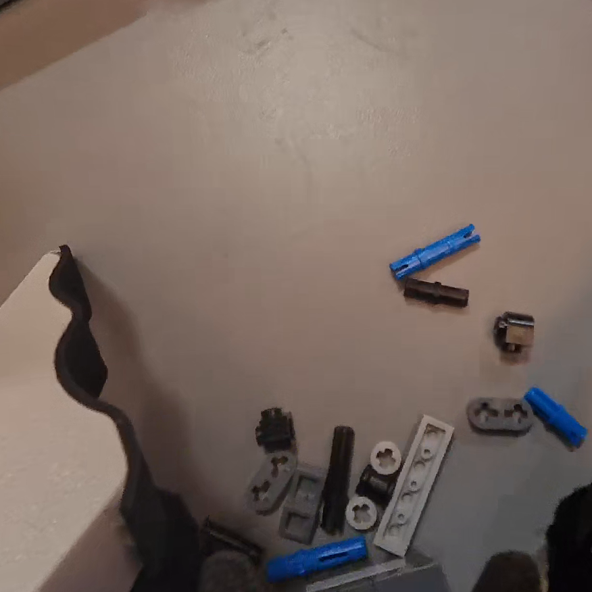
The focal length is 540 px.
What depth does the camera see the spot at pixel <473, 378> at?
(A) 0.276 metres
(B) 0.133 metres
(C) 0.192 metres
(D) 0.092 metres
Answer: B
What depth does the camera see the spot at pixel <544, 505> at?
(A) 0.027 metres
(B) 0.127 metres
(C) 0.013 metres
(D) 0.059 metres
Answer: B
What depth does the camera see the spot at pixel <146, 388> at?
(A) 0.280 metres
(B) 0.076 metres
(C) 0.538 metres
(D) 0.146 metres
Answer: D
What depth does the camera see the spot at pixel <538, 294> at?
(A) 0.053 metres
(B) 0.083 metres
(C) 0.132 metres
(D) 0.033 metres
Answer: C
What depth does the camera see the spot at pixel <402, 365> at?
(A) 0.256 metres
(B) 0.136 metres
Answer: B
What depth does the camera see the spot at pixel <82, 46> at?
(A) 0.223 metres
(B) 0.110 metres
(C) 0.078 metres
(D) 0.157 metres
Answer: D
